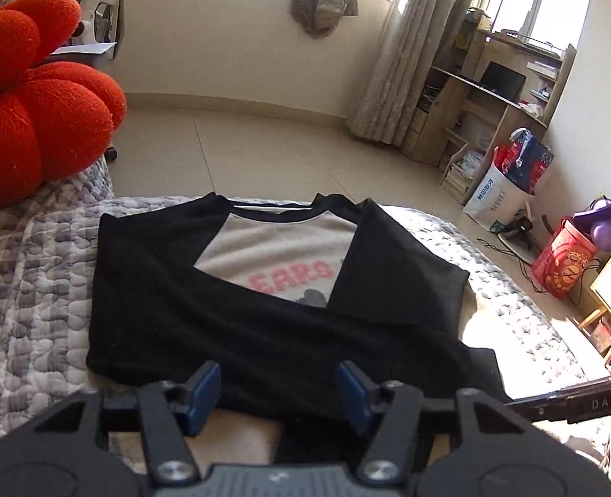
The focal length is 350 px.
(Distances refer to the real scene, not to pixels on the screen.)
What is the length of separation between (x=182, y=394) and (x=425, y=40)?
2.513 meters

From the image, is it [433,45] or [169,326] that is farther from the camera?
[433,45]

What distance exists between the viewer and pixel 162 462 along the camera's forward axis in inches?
2.13

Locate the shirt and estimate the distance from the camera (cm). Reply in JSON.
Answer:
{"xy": [170, 293], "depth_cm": 24.7}

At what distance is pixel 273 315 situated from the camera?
0.870 feet

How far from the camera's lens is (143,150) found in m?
1.397

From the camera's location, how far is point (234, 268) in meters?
0.308

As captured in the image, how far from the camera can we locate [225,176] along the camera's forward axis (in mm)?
1379

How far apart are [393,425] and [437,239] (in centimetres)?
46.1

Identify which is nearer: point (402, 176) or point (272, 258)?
point (272, 258)

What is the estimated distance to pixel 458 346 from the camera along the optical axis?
286 millimetres

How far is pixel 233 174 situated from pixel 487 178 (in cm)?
135.7

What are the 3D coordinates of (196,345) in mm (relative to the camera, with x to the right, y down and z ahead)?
(-72, 64, 218)

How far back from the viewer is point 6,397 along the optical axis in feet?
0.488

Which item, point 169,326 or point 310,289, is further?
point 310,289

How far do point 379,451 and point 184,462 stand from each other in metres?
0.040

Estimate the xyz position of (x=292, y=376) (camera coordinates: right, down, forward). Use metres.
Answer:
(-0.008, 0.086, 0.226)

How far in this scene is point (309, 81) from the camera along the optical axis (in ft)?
7.170
